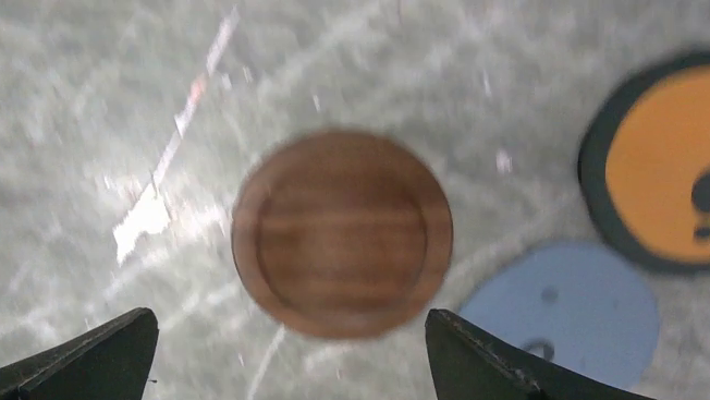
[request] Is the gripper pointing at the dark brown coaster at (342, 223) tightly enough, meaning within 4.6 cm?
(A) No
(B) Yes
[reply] B
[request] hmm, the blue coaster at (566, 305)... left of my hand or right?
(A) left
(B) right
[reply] B
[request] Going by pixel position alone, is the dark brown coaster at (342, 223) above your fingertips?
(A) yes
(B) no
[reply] A
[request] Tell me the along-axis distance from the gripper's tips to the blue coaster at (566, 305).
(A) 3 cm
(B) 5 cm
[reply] A
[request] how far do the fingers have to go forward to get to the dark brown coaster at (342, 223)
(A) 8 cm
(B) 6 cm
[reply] B
